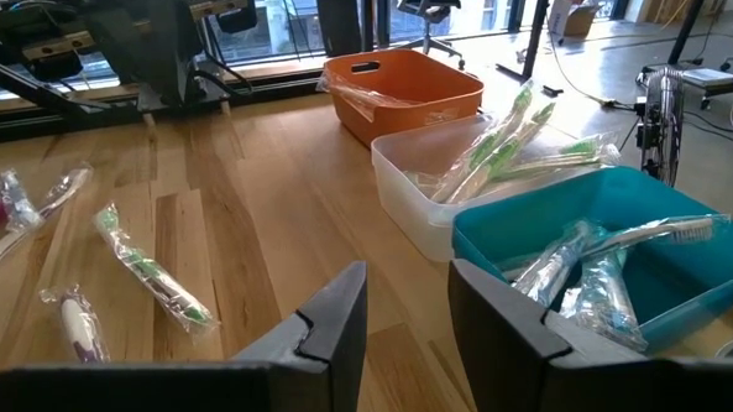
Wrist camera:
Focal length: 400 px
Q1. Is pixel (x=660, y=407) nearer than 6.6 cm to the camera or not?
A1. Yes.

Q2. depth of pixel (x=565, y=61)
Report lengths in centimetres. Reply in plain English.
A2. 348.4 cm, roughly.

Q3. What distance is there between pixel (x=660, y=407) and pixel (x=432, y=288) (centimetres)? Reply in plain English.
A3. Roughly 28.0 cm.

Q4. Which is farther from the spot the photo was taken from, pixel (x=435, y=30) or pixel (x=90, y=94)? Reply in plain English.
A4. It's pixel (x=435, y=30).

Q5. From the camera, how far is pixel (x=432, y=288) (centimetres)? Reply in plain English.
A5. I'd estimate 31.3 cm.

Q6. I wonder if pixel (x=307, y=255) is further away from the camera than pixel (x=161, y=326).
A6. Yes.

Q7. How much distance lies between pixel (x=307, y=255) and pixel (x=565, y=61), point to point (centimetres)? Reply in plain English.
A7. Close to 386.0 cm.

